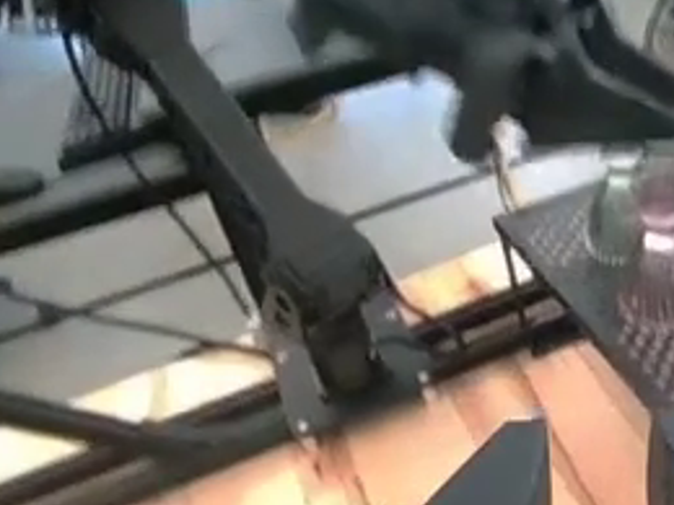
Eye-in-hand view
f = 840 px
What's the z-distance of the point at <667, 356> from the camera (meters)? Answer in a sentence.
Looking through the camera, the point at <667, 356> is about 0.469 m away.
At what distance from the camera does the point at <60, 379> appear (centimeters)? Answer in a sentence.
The camera is separated from the point at <60, 379> by 258.0 cm.
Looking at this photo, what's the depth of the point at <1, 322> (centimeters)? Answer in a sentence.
The point at <1, 322> is at a depth of 300.5 cm.
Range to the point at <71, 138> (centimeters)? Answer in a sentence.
The camera sees the point at <71, 138> at a depth of 128.8 cm.
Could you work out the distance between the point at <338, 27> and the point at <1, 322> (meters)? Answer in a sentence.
The distance separating the point at <338, 27> and the point at <1, 322> is roughly 2.794 m.
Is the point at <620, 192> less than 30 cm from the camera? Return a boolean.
False
